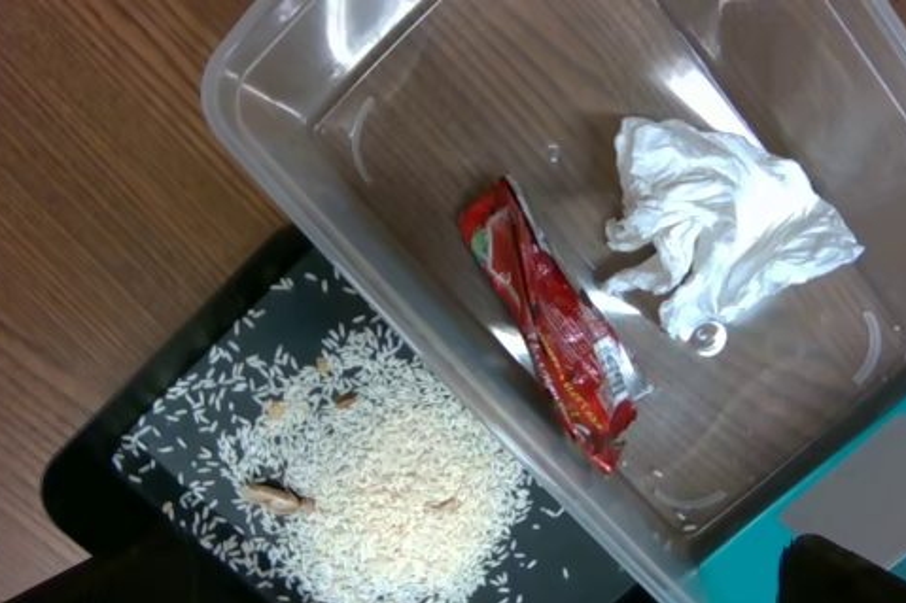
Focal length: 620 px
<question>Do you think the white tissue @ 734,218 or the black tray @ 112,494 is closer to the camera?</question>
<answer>the white tissue</answer>
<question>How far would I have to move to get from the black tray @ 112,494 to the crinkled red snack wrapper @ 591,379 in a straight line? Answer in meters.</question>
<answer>0.244 m</answer>
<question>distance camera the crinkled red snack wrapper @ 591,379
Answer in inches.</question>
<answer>11.5 in</answer>
